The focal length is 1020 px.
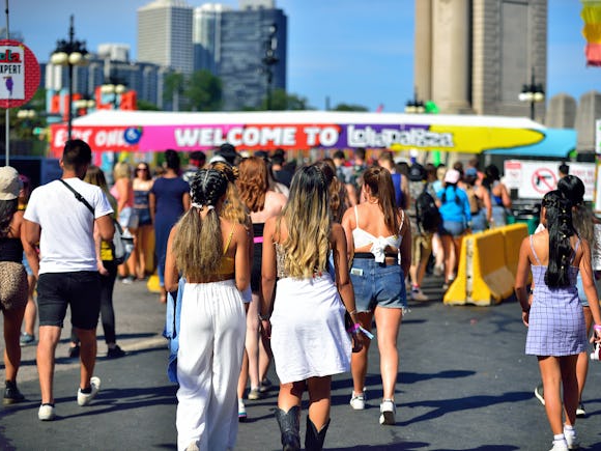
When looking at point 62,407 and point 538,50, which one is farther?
point 538,50

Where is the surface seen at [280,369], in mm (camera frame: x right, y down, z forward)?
(-113, 803, 5662)

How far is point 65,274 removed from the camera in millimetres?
7221

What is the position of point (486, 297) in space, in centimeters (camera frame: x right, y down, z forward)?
(253, 97, 1379)

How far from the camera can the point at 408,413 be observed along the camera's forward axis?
25.2 feet

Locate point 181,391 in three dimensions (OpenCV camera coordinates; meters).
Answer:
(-0.66, 0.92, 5.67)

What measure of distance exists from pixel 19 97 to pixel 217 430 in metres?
5.52

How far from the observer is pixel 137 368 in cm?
944

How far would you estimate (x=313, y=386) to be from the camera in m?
5.72

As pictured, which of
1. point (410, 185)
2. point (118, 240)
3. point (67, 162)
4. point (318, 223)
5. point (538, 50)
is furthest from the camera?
point (538, 50)

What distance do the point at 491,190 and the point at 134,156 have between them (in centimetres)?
2143

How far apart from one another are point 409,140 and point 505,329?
494 inches

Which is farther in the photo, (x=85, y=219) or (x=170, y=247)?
(x=85, y=219)

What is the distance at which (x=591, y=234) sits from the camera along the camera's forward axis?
6656 millimetres

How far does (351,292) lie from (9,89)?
5.59 meters

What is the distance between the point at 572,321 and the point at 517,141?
63.9 feet

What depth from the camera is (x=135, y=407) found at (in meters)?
7.85

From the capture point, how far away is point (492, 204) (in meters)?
18.2

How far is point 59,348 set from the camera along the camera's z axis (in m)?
10.5

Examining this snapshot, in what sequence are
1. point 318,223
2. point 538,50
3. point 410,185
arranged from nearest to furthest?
1. point 318,223
2. point 410,185
3. point 538,50

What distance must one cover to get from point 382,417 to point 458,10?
47.8m

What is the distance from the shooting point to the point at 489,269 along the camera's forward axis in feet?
47.1
